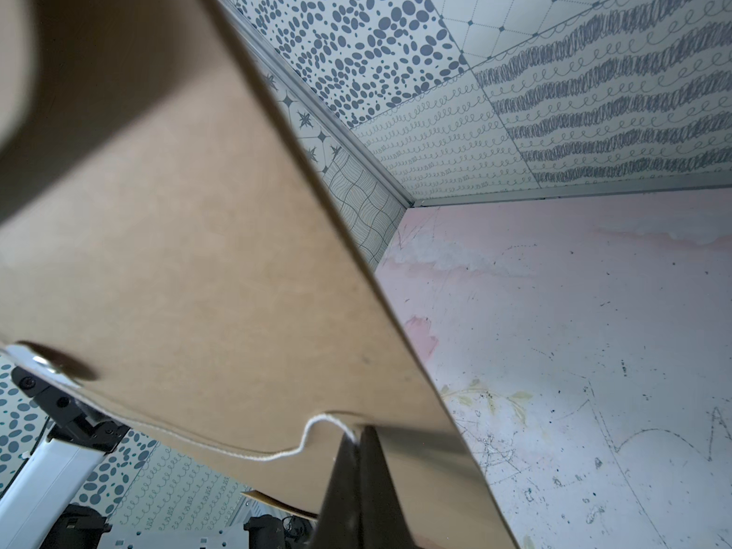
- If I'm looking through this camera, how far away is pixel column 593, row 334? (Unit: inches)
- It's roughly 17.3 in from the lens.
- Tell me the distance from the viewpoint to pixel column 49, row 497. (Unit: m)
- 0.300 m, roughly.
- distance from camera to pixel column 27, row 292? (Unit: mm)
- About 71 mm from the camera.
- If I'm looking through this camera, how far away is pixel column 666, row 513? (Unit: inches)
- It's 12.7 in away.
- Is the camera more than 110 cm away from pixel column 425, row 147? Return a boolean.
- false
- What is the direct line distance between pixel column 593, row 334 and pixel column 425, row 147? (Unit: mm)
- About 476 mm.
